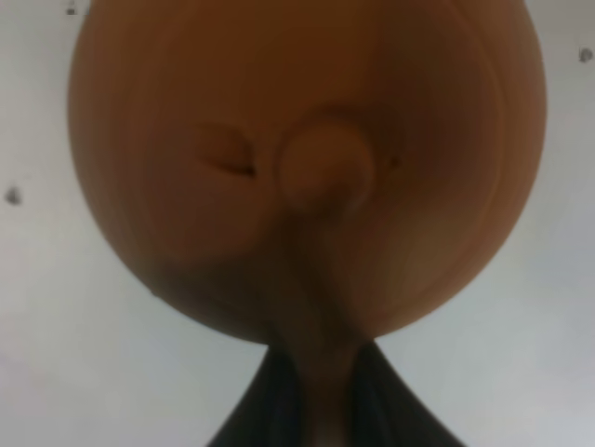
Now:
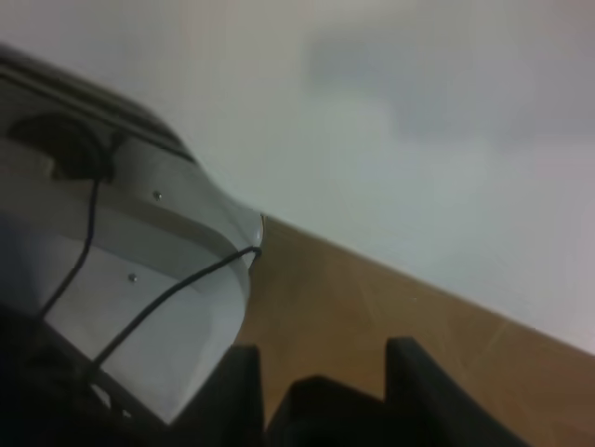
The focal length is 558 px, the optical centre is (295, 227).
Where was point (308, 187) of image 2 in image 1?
out of view
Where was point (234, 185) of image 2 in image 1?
out of view
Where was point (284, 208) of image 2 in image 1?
out of view
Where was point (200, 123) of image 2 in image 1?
out of view
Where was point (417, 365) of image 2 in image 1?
on the gripper
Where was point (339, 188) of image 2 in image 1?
out of view
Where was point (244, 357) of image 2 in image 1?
on the gripper
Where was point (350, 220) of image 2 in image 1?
out of view
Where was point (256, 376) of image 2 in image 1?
on the gripper
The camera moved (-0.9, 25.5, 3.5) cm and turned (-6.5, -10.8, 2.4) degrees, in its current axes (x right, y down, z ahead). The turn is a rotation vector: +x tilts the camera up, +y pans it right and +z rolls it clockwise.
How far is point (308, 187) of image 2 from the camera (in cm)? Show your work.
Same point in image 1: out of view, so can't triangulate
Depth ≈ 27.4 cm
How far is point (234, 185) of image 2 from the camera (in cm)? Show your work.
Same point in image 1: out of view, so can't triangulate
Depth ≈ 27.9 cm
